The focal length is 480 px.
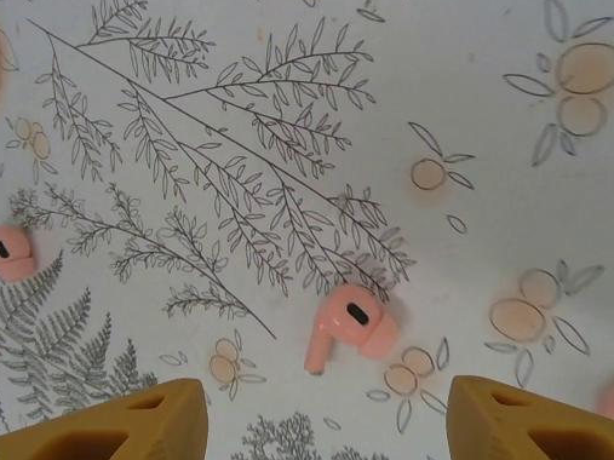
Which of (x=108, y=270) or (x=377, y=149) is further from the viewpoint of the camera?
(x=108, y=270)

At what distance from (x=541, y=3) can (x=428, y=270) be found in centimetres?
6.8

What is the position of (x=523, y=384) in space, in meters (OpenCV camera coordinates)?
(0.056, 0.040, 0.121)

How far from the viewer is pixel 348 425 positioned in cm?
14.6

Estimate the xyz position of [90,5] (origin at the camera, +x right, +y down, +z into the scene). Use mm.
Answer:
(-70, -73, 156)

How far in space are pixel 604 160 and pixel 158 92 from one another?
12.7 cm

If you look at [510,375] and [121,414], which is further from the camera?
[510,375]

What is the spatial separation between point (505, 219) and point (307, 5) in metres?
0.08

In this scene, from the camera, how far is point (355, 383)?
14.2cm

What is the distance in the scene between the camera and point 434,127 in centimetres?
11.8

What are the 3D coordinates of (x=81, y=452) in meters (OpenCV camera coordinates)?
(-0.035, 0.034, 0.074)

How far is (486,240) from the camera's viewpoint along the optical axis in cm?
11.8

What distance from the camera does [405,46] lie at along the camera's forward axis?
118mm

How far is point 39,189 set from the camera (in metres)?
0.18

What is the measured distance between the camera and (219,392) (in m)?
0.17

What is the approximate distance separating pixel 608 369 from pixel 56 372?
199 mm

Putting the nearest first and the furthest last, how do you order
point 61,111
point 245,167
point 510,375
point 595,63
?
point 595,63, point 510,375, point 245,167, point 61,111

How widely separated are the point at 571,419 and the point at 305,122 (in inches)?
3.71

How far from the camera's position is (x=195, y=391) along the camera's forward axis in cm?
8.7

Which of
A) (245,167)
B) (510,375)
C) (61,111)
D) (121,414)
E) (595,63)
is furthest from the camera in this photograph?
(61,111)

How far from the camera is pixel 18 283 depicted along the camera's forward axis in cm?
19.9

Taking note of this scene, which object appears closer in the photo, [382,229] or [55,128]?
[382,229]
